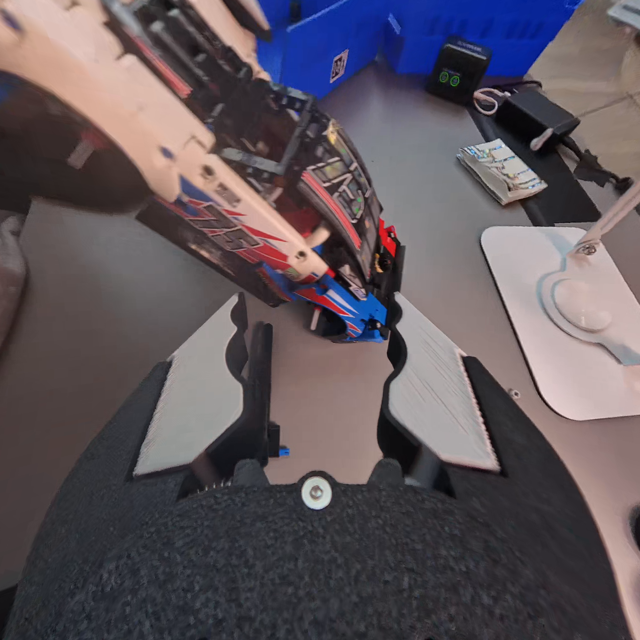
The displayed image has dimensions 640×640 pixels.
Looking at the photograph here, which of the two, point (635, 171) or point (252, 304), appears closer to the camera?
point (252, 304)

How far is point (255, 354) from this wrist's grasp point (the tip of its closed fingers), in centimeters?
11.5

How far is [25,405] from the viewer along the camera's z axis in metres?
0.205

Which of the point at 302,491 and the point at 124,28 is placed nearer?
the point at 302,491

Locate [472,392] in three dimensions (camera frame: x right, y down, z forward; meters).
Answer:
(0.044, 0.021, 0.078)

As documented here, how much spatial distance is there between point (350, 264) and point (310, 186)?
52 millimetres

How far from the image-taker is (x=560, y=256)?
12.81 inches

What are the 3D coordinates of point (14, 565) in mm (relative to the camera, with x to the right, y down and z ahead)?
(-192, 154, 168)

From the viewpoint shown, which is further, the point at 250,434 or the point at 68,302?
the point at 68,302

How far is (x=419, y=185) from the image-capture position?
1.163 ft

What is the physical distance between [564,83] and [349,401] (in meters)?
3.092

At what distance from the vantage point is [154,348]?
233 mm

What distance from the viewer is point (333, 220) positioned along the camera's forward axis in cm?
13.1

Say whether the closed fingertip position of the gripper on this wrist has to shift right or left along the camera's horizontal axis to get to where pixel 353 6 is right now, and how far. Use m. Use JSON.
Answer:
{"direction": "right", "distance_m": 0.042}

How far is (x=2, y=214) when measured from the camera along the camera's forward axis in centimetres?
27.1

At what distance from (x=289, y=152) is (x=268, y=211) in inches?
1.07

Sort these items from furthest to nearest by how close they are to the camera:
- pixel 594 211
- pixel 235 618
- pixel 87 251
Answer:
1. pixel 594 211
2. pixel 87 251
3. pixel 235 618

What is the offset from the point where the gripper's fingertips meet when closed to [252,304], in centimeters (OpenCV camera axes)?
(-6.6, -0.1, 10.8)

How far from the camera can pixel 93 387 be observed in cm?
21.5

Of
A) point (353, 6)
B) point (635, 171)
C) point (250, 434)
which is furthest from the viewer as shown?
point (635, 171)

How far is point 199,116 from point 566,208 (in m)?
0.470

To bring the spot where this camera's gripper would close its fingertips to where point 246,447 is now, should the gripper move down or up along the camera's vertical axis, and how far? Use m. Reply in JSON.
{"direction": "down", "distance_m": 0.049}

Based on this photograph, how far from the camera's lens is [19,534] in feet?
0.572

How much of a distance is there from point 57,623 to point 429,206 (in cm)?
39.8

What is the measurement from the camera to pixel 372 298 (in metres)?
0.197

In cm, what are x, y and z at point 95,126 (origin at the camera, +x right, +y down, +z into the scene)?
(-8.4, -7.2, 10.1)

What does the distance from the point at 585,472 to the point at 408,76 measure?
1.966 ft
